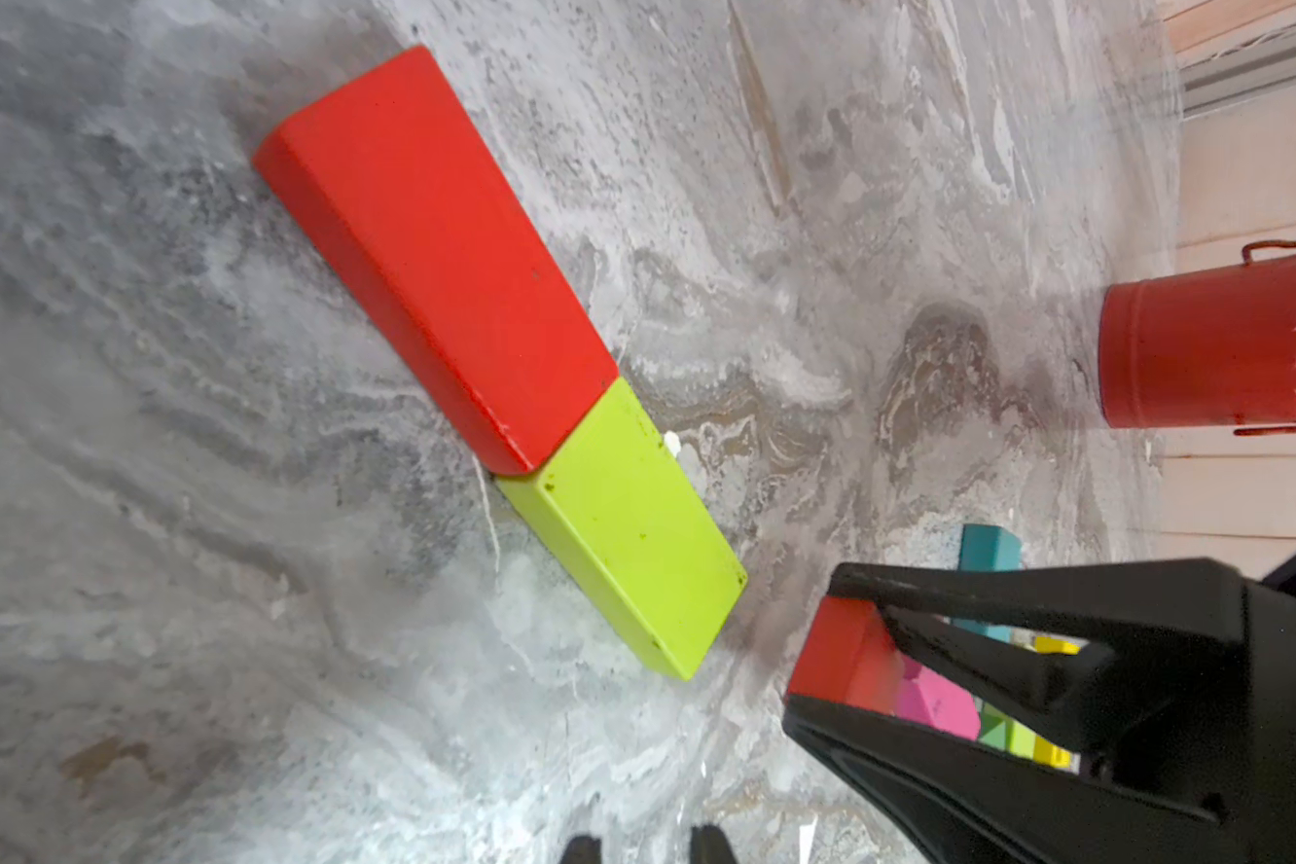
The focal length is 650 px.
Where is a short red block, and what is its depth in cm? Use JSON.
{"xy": [381, 169], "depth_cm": 9.7}
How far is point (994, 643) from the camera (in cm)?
16.5
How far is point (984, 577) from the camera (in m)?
0.15
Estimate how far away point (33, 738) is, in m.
0.08
